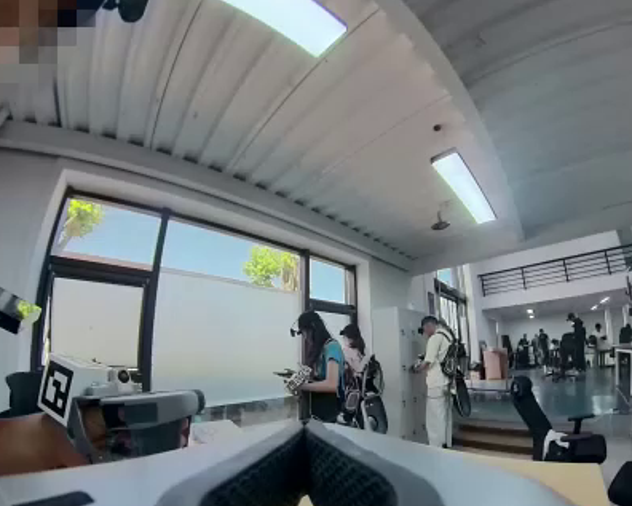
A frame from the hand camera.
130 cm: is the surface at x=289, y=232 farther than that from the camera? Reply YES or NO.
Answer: YES
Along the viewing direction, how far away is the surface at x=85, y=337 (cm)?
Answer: 139 cm
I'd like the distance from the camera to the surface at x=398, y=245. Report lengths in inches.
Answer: 146 in
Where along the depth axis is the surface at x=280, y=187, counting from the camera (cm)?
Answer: 248 cm
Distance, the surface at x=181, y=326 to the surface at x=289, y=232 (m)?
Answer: 1.47 m
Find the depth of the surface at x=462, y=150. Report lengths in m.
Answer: 1.89 m
